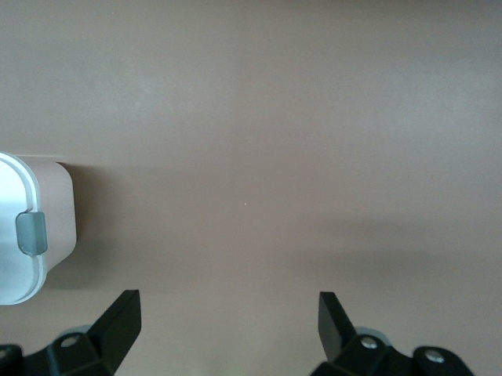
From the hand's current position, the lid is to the left.
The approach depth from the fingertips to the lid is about 28 centimeters.
